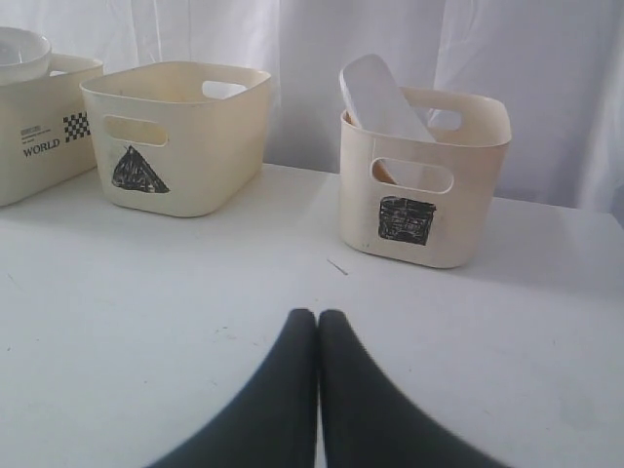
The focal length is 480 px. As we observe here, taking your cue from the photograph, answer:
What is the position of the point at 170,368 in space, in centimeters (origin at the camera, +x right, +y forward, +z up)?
(-10.8, 37.0, -11.7)

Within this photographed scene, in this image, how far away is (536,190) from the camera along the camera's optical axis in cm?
77.2

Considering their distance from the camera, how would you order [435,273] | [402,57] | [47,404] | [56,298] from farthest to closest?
[402,57] > [435,273] > [56,298] > [47,404]

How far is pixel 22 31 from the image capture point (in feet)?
1.949

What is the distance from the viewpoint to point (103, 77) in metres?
0.606

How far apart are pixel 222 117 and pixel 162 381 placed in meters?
0.311

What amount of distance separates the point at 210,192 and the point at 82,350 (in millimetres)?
256

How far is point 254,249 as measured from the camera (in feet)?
1.767

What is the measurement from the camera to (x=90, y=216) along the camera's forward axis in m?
0.565

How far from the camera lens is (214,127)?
55.3 centimetres

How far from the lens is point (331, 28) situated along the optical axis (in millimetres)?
739

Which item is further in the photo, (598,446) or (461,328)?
(461,328)

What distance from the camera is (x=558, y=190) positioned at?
767mm

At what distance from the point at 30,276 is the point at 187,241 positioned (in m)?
0.153

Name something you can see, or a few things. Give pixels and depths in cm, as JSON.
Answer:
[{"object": "square bin", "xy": [467, 224], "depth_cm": 47.7}]

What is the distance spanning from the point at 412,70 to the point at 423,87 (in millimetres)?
30

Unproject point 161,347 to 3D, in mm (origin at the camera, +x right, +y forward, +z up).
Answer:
(-121, 389, -107)

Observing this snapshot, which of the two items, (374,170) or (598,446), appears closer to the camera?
(598,446)
